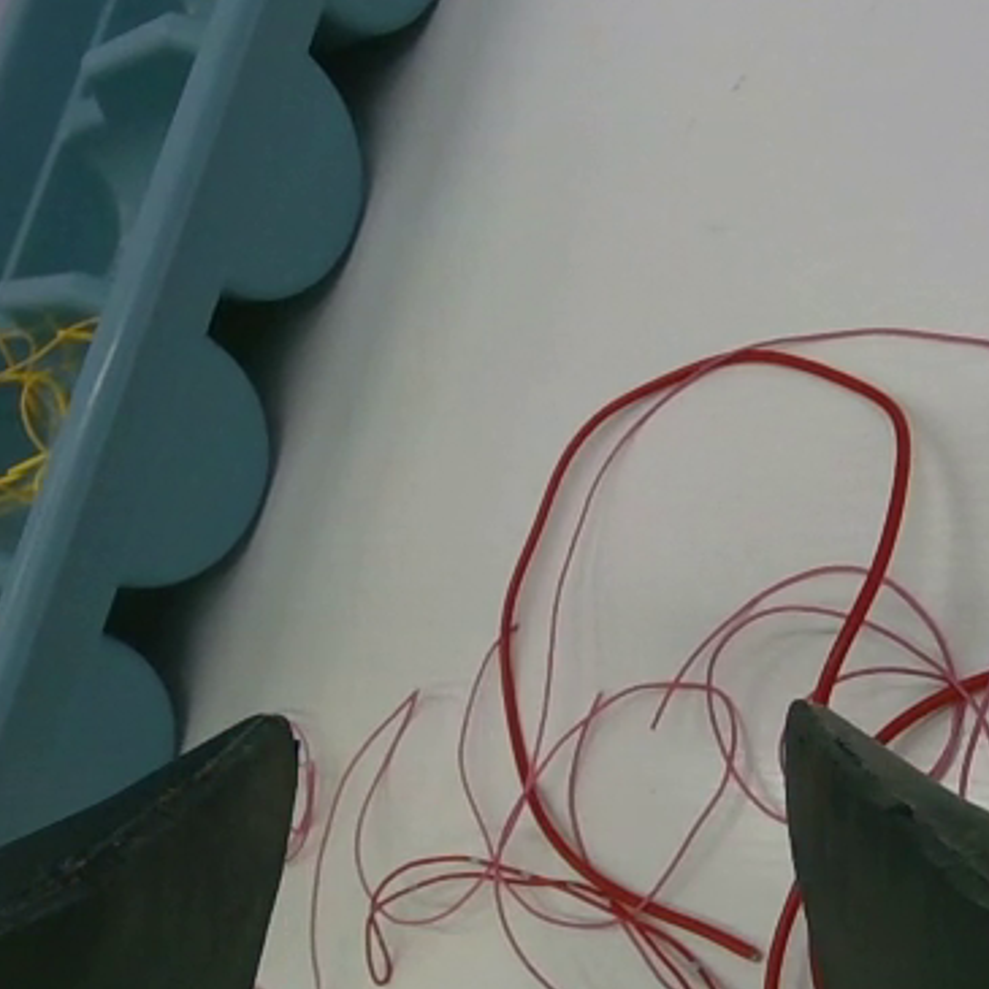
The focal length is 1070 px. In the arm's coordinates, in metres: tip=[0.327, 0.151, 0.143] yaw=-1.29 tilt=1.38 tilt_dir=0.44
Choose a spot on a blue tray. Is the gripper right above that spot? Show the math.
Blue tray: at (193, 182)
Going straight down, the gripper lands at: (902, 859)
Error right in the image ≈ -0.170 m
Error up in the image ≈ 0.236 m
Image right, in the arm's axes = (cos(yaw), sin(yaw)) = (cos(-1.29), sin(-1.29)) = (0.277, -0.961)
Image up, in the arm's axes = (-sin(yaw), cos(yaw)) = (0.961, 0.277)
Move = error right × image right + error up × image up = -0.170 × (0.277, -0.961) + 0.236 × (0.961, 0.277) = (0.180, 0.229) m
Goal = tip + move = (0.327, 0.151) + (0.180, 0.229) = (0.507, 0.380) m
Distance to move = √(0.180² + 0.229²) = 0.291 m
Lined up (within 0.02 m)? 0.291 ≥ 0.02, so no
